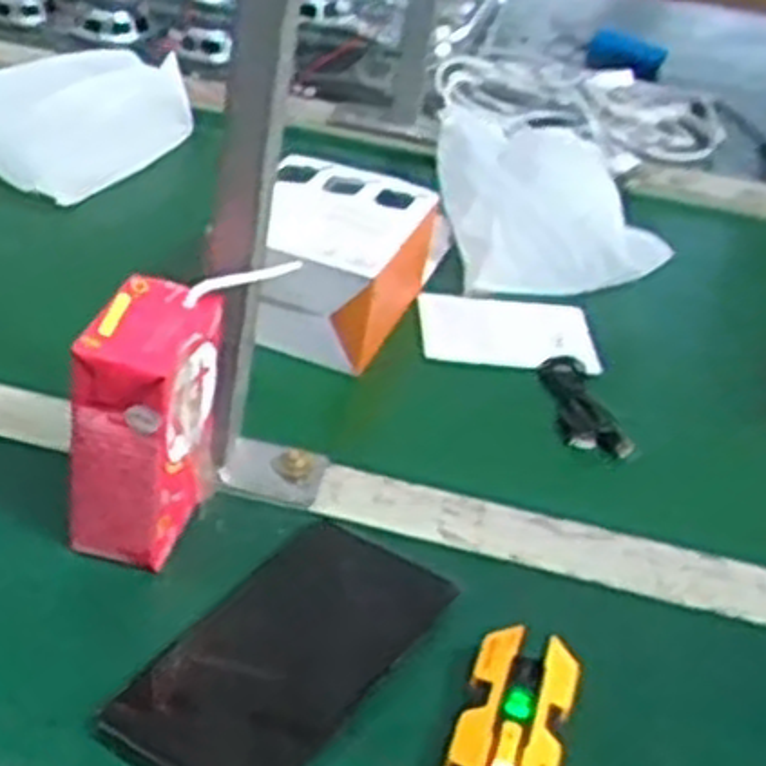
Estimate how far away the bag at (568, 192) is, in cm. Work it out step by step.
Edge pixels: (459, 252), (674, 252)
Real size ≈ 14.2 cm
Apparent size = 674 − 459 = 215 px
Focal length ≈ 1220 px
Depth = focal length × real size / apparent size = 1220 × 14.2 / 215 = 80.6 cm
